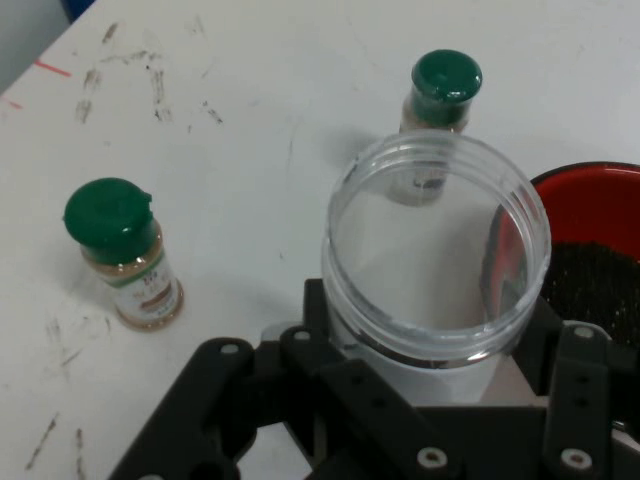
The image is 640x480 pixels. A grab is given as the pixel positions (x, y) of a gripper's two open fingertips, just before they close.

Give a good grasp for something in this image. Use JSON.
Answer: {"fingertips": [[62, 269], [183, 214]]}

